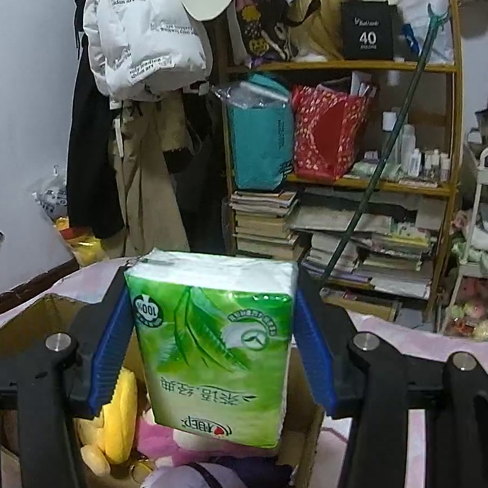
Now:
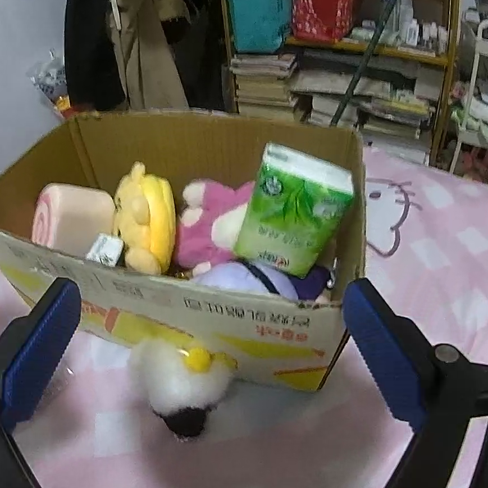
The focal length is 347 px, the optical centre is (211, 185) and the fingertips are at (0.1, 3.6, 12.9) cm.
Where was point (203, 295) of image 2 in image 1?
out of view
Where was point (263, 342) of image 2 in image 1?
out of view
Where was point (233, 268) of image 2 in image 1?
[189, 476]
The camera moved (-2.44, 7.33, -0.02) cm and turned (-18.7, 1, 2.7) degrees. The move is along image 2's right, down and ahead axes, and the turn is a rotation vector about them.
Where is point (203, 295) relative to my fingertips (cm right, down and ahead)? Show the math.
Match in image 1: out of view, so can't triangulate
Depth by eye ≈ 13.9 cm
Right of the camera ≈ -0.3 cm
Down from the camera ≈ 4.6 cm
From the fingertips = (right, down, depth) − fingertips = (-0.3, 4.6, 13.9) − (0.1, 3.6, 12.9) = (-0.4, 1.0, 1.0) cm
Would closing now pinch that exact spot? maybe
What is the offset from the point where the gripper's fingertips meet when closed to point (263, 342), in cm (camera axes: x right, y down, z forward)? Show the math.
Match in image 1: out of view, so can't triangulate
Depth by eye ≈ 15.5 cm
Right of the camera ≈ 2.5 cm
Down from the camera ≈ 7.6 cm
From the fingertips = (right, down, depth) − fingertips = (2.5, 7.6, 15.5) − (0.1, 3.6, 12.9) = (2.4, 4.0, 2.6) cm
Would closing now pinch that exact spot? no
